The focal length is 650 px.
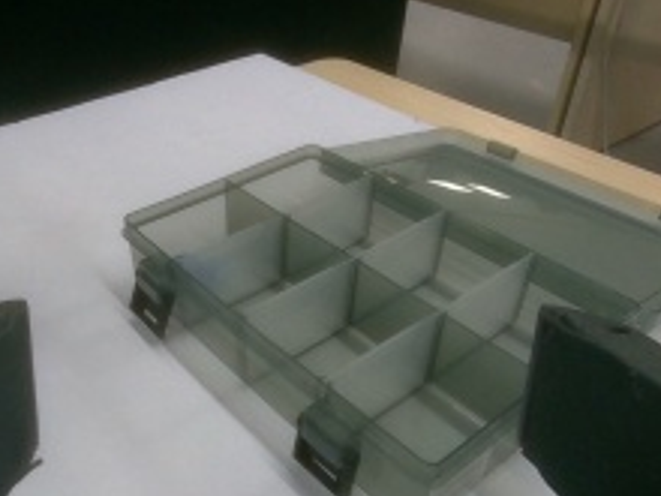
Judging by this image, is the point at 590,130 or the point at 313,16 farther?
the point at 590,130

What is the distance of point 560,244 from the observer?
0.386 meters

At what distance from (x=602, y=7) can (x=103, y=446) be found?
158.0 cm

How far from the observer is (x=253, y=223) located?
348 millimetres

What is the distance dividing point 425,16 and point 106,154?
264.5cm

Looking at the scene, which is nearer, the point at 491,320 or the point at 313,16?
the point at 491,320

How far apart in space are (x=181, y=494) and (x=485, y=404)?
126 mm

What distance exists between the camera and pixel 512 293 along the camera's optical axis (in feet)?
1.011

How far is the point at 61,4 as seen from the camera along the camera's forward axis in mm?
794

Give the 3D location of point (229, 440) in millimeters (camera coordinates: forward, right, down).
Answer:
(258, -41, 78)

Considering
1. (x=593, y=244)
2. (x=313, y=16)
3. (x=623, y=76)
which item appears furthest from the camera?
(x=623, y=76)

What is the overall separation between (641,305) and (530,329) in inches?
1.96

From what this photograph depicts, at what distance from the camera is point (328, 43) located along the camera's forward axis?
1183mm

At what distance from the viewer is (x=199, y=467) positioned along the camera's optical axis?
0.805 ft

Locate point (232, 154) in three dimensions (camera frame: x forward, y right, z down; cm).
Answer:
(47.1, -7.1, -6.7)

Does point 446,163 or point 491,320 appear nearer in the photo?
point 491,320

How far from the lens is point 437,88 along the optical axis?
2.269 meters

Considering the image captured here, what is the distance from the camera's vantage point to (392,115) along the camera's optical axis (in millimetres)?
536

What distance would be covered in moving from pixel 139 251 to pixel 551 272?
0.616 ft

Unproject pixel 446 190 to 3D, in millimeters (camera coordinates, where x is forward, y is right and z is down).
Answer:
(425, 69, -35)

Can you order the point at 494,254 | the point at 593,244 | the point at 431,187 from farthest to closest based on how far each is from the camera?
1. the point at 431,187
2. the point at 593,244
3. the point at 494,254

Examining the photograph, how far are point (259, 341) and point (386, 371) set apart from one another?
51 millimetres

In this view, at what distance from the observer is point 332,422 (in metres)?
0.227
